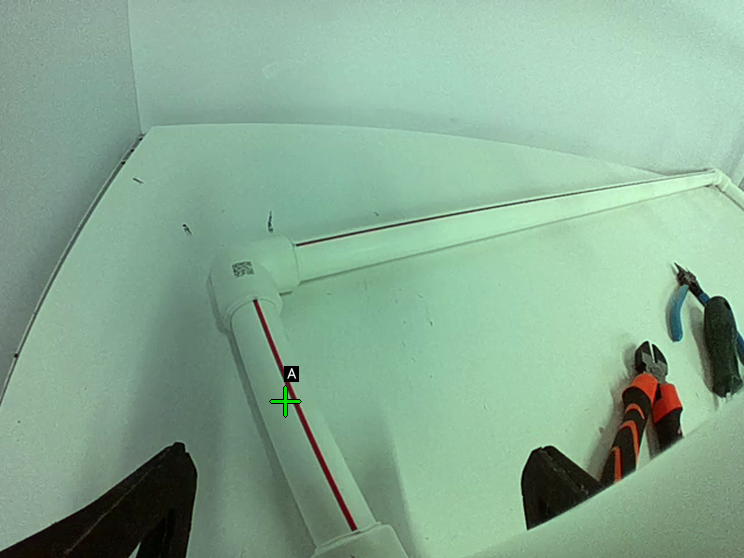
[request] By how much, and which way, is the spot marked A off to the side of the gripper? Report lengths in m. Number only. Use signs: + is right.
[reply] -0.032
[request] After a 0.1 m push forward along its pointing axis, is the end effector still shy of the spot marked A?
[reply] Nope.
